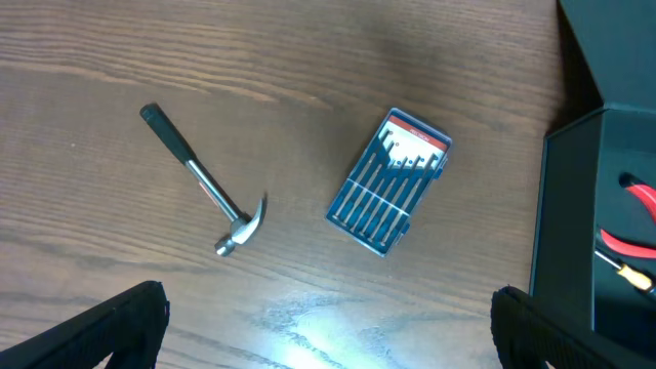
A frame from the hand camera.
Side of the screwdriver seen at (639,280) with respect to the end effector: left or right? I'm going with right.
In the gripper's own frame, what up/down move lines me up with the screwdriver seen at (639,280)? Move 0.130 metres down.
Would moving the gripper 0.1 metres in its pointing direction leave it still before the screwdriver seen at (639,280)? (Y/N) Y
